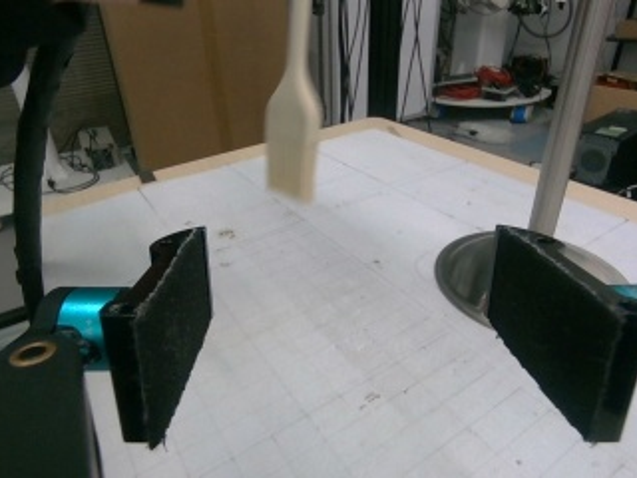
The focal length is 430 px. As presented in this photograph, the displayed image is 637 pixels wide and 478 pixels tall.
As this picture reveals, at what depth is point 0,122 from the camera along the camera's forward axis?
221.6cm

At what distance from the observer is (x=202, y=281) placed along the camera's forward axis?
0.097 m

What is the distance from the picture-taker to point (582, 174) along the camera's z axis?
5.398 ft

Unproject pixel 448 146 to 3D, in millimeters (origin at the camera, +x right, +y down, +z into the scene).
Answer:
(189, -135, 635)

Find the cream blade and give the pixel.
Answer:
[293, 128]

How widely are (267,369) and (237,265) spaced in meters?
0.127

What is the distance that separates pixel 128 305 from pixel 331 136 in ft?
2.267

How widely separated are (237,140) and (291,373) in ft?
6.109

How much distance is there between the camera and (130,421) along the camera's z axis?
0.225 feet

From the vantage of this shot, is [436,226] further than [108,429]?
Yes

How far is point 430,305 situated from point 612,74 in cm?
325.8

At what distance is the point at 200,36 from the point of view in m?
1.737

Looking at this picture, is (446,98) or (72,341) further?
(446,98)

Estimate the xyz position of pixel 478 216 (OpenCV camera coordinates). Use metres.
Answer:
(0.166, -0.024, 0.453)

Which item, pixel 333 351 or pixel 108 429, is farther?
pixel 333 351

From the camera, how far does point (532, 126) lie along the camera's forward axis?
2.854m

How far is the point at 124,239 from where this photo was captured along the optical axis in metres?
0.438

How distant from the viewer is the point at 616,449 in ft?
0.764
